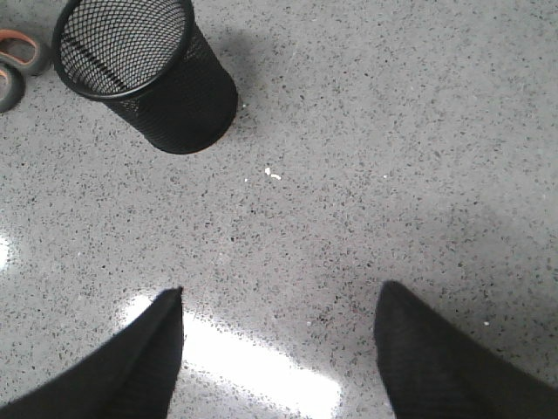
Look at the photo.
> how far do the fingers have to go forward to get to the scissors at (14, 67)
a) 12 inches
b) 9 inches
a)
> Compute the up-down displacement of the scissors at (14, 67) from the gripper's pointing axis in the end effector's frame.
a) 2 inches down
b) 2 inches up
b)
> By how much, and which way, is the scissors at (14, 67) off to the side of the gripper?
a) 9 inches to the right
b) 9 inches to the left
b)
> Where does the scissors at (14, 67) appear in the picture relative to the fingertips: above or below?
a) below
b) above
b)
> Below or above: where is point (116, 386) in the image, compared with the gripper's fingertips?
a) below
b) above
a)
